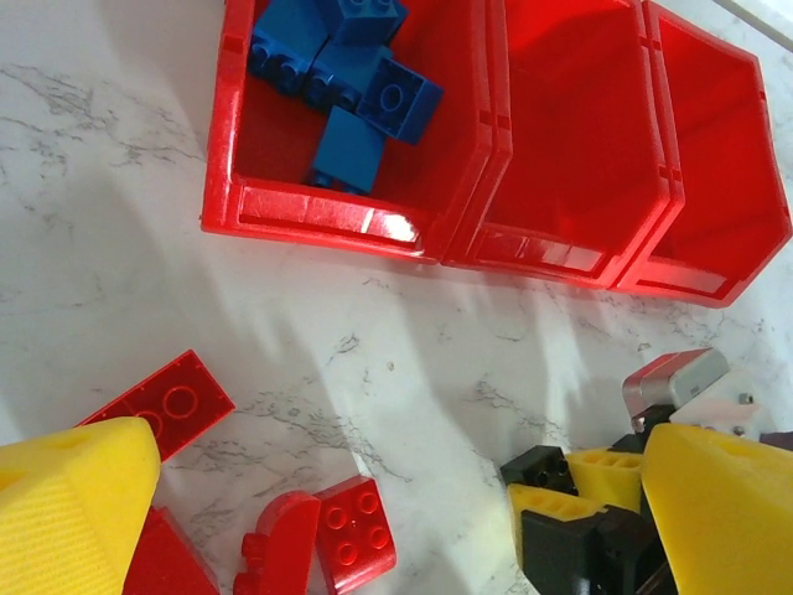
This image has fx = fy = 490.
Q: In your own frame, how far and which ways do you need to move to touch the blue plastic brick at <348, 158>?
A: 1 inch left, 1 inch up and 7 inches forward to get there.
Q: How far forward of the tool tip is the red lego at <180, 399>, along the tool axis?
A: 3 inches.
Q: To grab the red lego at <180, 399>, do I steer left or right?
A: Left!
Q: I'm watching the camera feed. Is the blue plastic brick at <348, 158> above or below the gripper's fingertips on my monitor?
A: In the photo, the blue plastic brick at <348, 158> is above the gripper's fingertips.
